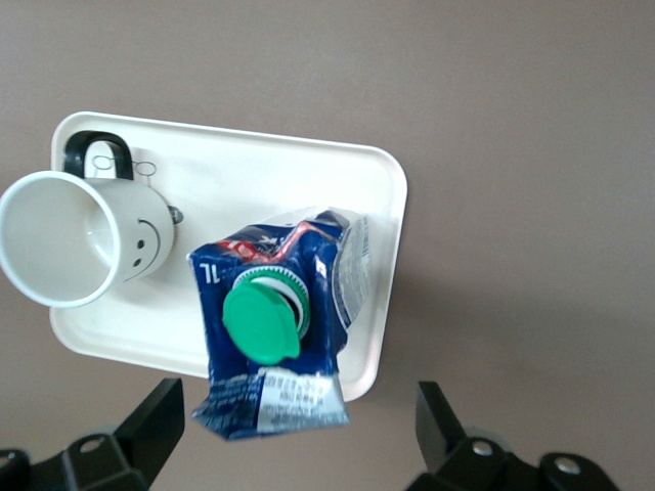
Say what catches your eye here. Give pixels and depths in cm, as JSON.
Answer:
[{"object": "cup", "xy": [87, 238], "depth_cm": 32.3}, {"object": "milk", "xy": [274, 327], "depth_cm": 13.7}]

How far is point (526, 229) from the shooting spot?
1.044 feet

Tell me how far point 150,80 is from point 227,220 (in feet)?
0.445

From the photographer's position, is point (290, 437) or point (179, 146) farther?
point (290, 437)

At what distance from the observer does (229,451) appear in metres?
0.381

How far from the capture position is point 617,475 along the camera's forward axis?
0.341m

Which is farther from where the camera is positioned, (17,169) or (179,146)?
(17,169)

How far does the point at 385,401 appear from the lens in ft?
1.165

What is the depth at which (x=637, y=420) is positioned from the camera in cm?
33.1

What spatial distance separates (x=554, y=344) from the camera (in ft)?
1.082

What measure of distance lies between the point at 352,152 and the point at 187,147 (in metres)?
0.141

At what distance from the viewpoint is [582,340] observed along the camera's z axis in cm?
32.6

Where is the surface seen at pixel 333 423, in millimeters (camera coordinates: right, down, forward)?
(1, 63, 141)

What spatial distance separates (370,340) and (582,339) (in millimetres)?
176

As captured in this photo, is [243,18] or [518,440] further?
[518,440]

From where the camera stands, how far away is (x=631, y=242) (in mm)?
310

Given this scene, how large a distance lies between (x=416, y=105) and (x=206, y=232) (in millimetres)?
205

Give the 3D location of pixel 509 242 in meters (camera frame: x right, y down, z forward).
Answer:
(0.146, -0.003, 0.321)
